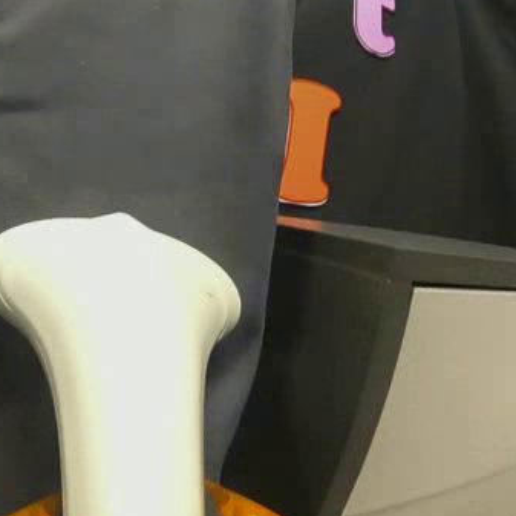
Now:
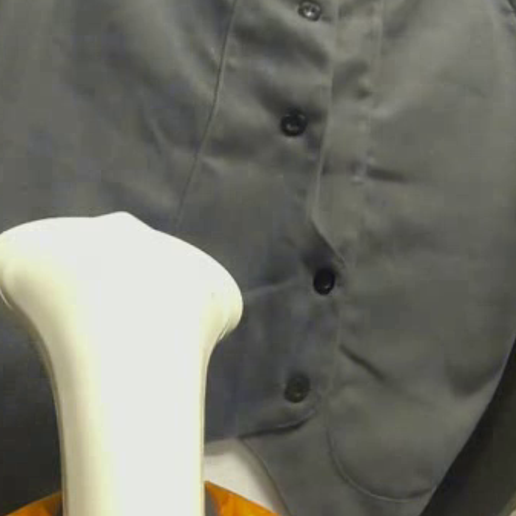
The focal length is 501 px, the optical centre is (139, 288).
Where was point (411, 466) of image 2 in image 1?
hidden
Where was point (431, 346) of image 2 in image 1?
hidden
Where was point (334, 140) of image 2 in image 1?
out of view
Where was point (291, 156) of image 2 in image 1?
out of view
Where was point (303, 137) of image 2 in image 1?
out of view
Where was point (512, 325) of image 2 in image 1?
[260, 274]
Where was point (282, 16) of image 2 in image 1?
out of view
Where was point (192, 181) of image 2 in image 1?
out of view
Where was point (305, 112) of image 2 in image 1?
out of view
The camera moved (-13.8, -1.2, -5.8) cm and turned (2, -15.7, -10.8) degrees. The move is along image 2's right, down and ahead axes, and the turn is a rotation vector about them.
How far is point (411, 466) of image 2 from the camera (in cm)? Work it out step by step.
Match in image 1: hidden, so can't triangulate
Depth by eye: about 30.8 cm
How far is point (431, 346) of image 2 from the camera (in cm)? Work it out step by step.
Match in image 1: hidden, so can't triangulate
Depth by eye: about 29.8 cm
